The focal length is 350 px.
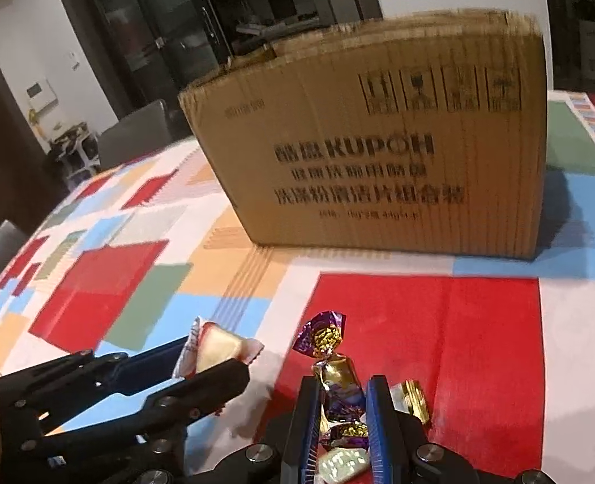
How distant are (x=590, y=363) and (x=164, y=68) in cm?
202.3

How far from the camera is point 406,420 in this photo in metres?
0.087

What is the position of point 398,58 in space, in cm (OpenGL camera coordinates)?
(4.6, 9.2, -15.1)

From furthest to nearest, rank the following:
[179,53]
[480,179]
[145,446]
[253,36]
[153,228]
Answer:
[253,36], [179,53], [153,228], [480,179], [145,446]

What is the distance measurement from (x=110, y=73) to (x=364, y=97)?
2.119 meters

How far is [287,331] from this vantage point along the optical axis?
0.232 m

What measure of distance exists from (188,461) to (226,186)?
20.1 cm

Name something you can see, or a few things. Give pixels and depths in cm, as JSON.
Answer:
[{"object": "brown cardboard box", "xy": [383, 144], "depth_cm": 19.0}, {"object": "pale green candy", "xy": [343, 465], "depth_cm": 14.1}, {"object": "purple-and-gold wrapped candy", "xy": [334, 372], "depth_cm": 11.9}]

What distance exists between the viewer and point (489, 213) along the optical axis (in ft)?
0.615

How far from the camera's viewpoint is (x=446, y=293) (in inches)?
8.14

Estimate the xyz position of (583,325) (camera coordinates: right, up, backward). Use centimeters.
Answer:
(16.6, -4.3, -14.9)

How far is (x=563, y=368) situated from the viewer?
0.451 feet

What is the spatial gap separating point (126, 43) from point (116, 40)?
0.290 feet

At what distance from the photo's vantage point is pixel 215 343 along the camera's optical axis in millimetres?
169

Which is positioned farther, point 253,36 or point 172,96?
point 253,36

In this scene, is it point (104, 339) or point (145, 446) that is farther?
point (104, 339)

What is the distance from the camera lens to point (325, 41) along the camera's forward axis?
29.2 centimetres

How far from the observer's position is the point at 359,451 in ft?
0.471
